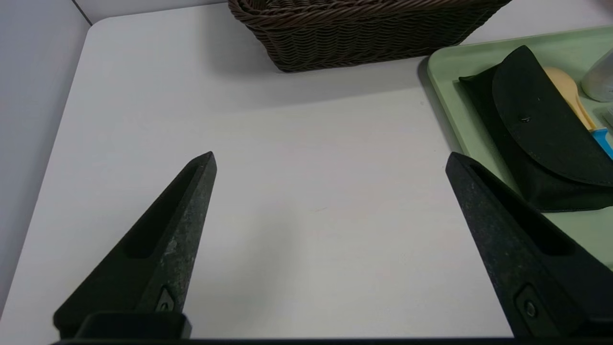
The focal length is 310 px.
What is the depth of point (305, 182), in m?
0.302
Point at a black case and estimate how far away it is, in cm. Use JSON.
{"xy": [537, 129], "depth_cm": 27.6}
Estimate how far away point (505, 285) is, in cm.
8.4
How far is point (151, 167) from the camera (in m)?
0.320
